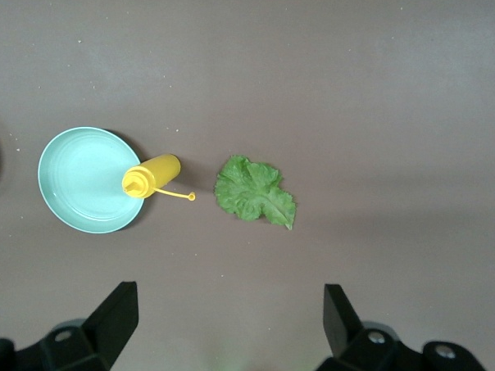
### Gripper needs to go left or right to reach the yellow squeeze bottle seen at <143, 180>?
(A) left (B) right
A

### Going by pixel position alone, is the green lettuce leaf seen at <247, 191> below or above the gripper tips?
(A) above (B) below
A

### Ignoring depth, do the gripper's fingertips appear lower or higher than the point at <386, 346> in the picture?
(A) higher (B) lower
A

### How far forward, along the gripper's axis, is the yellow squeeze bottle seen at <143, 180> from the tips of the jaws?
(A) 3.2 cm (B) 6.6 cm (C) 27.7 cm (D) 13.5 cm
C

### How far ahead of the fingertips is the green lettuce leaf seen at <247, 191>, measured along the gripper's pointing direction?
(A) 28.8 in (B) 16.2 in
B

